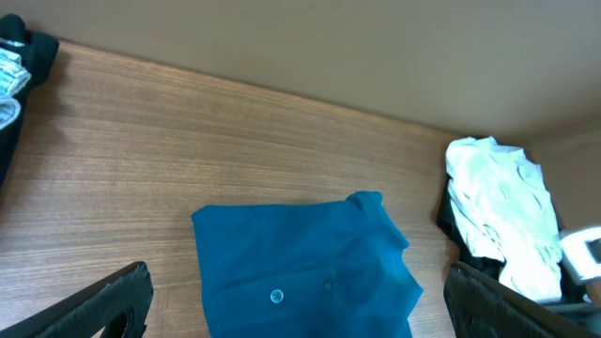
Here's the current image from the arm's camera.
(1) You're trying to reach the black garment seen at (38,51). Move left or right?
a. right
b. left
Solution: b.
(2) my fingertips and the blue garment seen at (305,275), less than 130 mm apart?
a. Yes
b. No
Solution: b.
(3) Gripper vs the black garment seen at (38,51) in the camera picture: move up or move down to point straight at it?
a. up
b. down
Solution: a.
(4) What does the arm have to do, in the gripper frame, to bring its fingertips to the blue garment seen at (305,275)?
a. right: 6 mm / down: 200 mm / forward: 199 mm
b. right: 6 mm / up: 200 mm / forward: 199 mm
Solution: a.
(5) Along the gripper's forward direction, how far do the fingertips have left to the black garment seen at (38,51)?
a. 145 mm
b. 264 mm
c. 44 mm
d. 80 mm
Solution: b.
